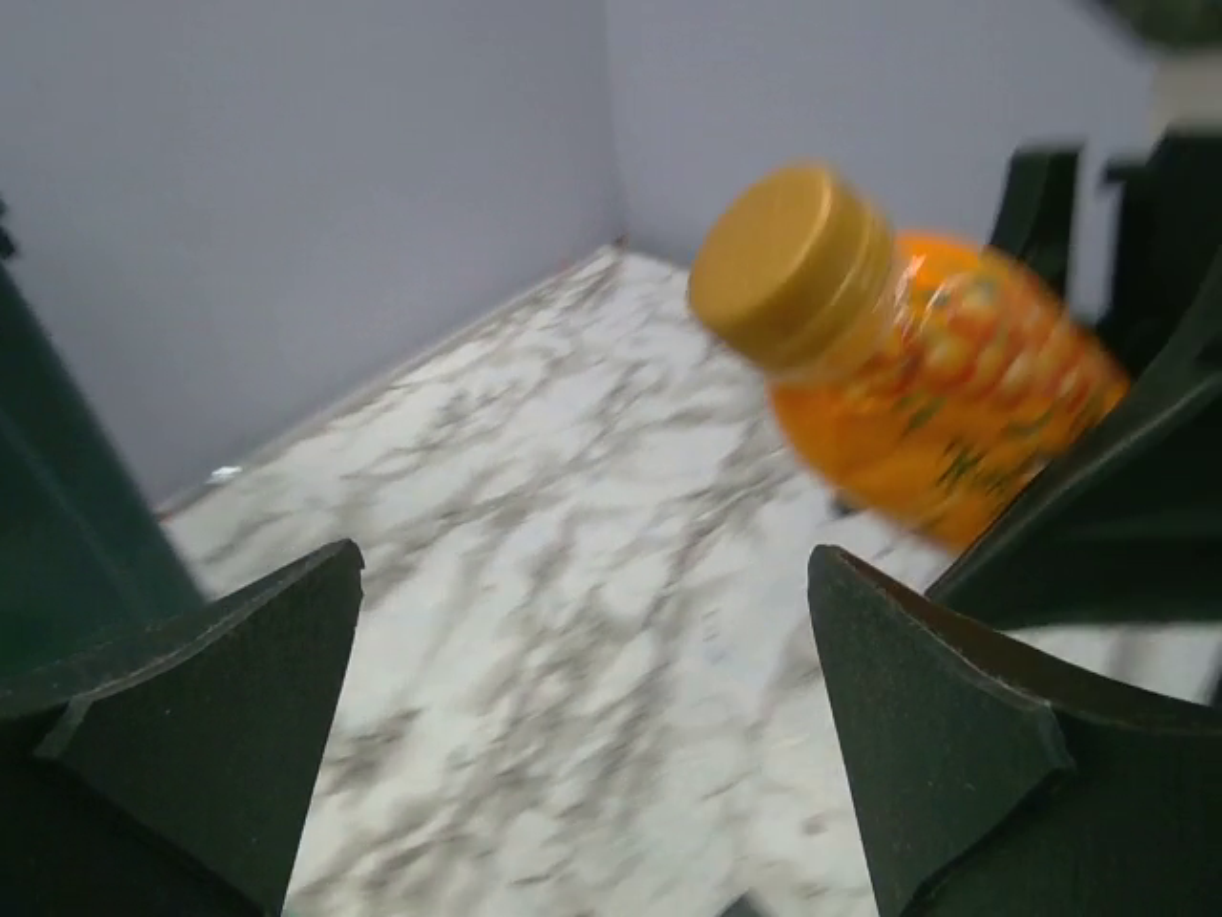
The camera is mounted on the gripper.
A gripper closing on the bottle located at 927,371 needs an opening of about 5.7 centimeters.
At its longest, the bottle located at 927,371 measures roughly 8.9 centimeters.
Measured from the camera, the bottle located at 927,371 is 14.9 centimeters away.
